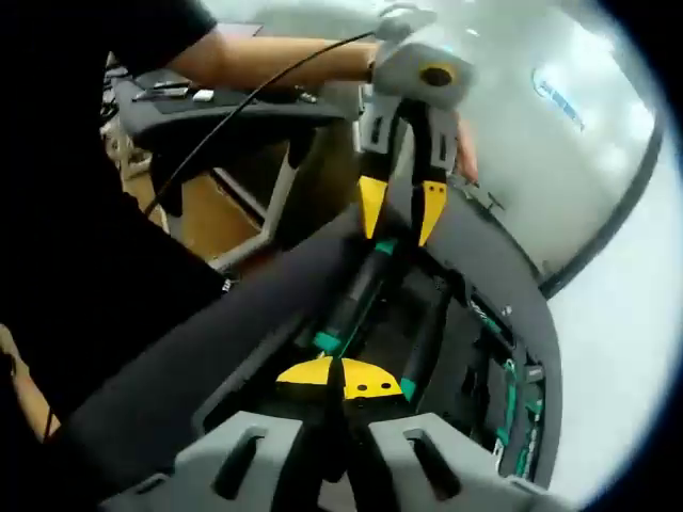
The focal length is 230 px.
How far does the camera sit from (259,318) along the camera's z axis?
14.8cm

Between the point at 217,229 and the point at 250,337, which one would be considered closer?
the point at 250,337

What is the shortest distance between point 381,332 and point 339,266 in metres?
0.077

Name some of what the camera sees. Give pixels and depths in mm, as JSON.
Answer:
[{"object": "dark desk", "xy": [215, 111], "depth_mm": 345}, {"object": "toolbox", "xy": [455, 352], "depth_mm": 165}]

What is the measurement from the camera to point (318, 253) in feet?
0.697

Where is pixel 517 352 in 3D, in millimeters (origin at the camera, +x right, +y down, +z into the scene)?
(231, 126, 206)

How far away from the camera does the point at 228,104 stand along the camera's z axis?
393mm

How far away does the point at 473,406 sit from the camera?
145 mm

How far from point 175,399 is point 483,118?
0.873 m

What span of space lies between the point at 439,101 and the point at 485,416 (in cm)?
27.5

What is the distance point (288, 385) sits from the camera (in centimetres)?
7.9

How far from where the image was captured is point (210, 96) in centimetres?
37.0

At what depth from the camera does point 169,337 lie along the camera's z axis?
0.369 ft

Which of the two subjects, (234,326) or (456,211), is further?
(456,211)

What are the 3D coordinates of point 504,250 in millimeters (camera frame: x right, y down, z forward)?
(477, -16, 528)

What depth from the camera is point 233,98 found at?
42.3 cm

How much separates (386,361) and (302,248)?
0.419 feet

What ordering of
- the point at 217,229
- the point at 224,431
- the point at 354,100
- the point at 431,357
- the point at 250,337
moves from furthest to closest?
1. the point at 217,229
2. the point at 354,100
3. the point at 431,357
4. the point at 250,337
5. the point at 224,431
